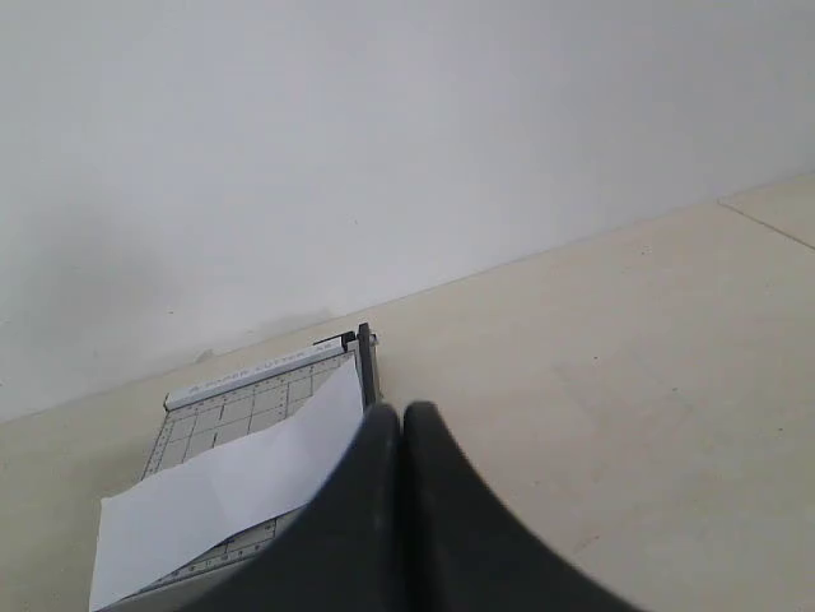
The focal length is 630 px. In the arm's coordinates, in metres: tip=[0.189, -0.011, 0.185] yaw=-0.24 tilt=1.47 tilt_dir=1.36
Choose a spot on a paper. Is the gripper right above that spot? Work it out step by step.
Paper: at (224, 491)
Going straight down, the gripper lands: below the picture
Gap right in the picture ≈ -0.181 m
Gap up in the picture ≈ 0.230 m
Picture right, in the arm's axes = (cos(yaw), sin(yaw)) = (cos(-0.24), sin(-0.24)) = (0.971, -0.238)
Picture up, in the arm's axes = (-sin(yaw), cos(yaw)) = (0.238, 0.971)
Move = gap right * picture right + gap up * picture up = -0.181 * (0.971, -0.238) + 0.230 * (0.238, 0.971) = (-0.121, 0.266) m
Target = tip + move = (0.189, -0.011) + (-0.121, 0.266) = (0.068, 0.255) m
Length of the move = sqrt((-0.121)^2 + 0.266^2) = 0.292 m
Lined up (within 0.02 m)? 0.292 >= 0.02, so no
